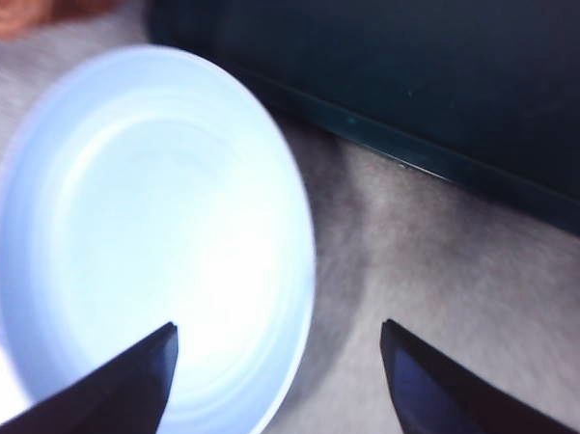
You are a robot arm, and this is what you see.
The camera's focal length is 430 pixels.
In the plane normal to the approach direction, the tool must move to align with the plate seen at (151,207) by 2.6 inches to the left and 0.1 inches up.
The gripper's remaining advance to be level with the plate is 4.3 inches.
